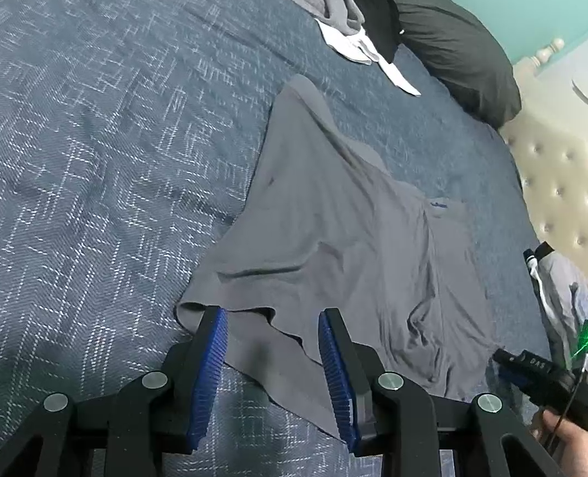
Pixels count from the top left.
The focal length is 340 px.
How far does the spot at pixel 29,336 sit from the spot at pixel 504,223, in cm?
Roughly 88.2cm.
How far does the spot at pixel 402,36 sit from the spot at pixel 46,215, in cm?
Roughly 98.0cm.
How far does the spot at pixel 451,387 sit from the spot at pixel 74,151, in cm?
Roughly 34.4cm.
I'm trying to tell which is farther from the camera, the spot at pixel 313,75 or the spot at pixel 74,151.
The spot at pixel 313,75 lies farther out.
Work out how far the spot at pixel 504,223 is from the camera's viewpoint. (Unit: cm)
It's about 72.1cm away.
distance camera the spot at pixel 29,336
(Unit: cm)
Somewhere near 9.9cm.
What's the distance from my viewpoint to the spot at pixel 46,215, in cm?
That's 12.0cm.
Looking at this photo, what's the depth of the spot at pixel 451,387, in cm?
27.6cm from the camera.
